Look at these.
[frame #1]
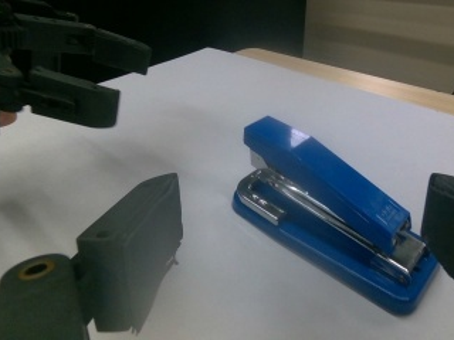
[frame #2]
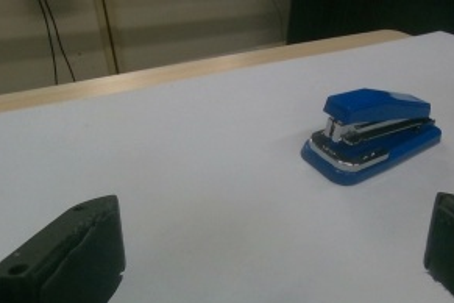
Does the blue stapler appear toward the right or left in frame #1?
right
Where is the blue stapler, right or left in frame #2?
right
